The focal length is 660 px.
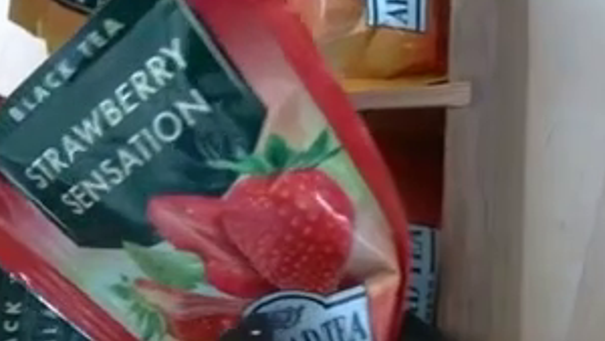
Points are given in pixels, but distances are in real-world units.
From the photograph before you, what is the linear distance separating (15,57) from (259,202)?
16.7cm

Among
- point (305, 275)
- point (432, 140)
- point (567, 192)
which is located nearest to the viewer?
point (305, 275)

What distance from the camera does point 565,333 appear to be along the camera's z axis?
132 millimetres

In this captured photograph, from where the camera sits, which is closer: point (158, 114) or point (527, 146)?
point (158, 114)

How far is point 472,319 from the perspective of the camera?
103 millimetres

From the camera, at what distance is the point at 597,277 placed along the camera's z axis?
0.434ft

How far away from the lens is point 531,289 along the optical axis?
13.7 cm

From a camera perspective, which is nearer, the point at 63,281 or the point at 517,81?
the point at 63,281

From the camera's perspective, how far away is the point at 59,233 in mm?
96

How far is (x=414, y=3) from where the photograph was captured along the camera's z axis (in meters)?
0.119

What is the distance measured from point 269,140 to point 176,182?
0.59 inches

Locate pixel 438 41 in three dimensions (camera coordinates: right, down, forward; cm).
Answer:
(2.4, -2.3, 11.9)

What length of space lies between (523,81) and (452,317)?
67 mm

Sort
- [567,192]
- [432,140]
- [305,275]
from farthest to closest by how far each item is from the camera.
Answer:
[567,192] → [432,140] → [305,275]

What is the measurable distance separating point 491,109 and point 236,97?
0.148ft

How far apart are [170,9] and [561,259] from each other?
94 mm

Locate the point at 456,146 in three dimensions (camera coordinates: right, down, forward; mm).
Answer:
(25, -4, 108)

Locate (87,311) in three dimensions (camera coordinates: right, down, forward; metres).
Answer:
(-0.033, 0.022, 0.097)

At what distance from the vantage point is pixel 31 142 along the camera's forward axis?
9.4 centimetres

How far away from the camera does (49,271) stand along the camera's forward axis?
0.097 metres

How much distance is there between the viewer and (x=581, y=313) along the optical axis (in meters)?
0.132

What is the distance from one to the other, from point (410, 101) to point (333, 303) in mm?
39

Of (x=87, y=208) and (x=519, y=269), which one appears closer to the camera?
(x=87, y=208)
